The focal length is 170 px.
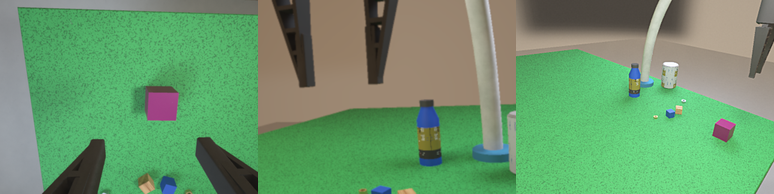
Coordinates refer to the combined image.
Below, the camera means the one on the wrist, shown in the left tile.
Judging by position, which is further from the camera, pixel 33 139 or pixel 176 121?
pixel 33 139

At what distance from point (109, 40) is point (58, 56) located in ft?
0.290

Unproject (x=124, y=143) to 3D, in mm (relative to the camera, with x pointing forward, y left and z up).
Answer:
(321, 9, -88)

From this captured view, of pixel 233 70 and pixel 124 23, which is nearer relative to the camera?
pixel 124 23

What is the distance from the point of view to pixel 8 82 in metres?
0.964

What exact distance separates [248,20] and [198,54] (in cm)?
8.8

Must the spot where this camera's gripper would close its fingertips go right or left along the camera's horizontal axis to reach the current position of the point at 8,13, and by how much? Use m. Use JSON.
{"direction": "left", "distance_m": 0.634}

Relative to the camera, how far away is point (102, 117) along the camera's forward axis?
1.003ft

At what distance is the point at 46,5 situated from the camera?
0.852 meters

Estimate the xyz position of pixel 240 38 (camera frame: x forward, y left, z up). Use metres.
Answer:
(0.268, -0.179, 0.093)

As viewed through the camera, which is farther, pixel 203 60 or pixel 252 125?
pixel 252 125

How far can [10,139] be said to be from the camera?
106.6cm

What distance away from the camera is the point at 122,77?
0.935ft

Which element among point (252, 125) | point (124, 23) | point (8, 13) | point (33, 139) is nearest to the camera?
point (124, 23)

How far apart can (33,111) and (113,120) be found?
14.4 cm

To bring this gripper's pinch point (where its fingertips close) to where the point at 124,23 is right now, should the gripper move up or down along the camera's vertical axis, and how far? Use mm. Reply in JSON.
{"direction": "up", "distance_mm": 144}

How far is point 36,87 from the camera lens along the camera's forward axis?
289mm

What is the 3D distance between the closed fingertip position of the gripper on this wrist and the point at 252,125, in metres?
0.304

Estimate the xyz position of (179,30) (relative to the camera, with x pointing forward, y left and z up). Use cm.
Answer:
(26.4, -8.0, 10.5)

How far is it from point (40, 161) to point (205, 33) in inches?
14.92

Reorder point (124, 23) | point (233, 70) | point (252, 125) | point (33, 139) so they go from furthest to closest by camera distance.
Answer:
point (33, 139) → point (252, 125) → point (233, 70) → point (124, 23)

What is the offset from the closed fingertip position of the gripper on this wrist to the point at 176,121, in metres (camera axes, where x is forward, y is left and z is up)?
(0.208, -0.075, -0.016)

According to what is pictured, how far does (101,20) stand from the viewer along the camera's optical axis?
0.260 m

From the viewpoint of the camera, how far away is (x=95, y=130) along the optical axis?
313 millimetres

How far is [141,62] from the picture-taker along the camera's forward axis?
0.912 ft

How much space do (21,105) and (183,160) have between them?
3.310 ft

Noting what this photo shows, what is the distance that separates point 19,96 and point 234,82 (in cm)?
108.2
